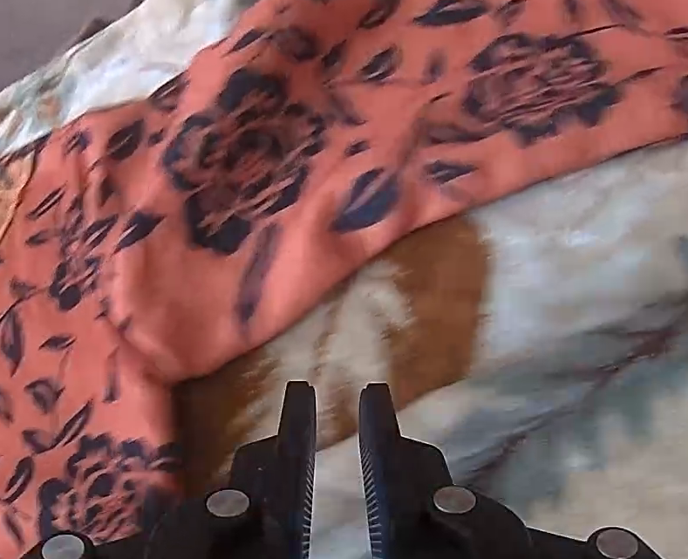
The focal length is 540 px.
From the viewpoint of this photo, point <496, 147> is 21.4 centimeters away.
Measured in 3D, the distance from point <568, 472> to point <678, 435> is 4.1 centimeters.
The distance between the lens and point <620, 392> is 16.1 centimeters.
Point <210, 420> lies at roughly 19.8 centimeters from the camera.
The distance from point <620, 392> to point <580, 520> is 4.4 centimeters.
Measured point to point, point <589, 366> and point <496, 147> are 9.7 centimeters apart.
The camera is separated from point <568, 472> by 15.9 centimeters.
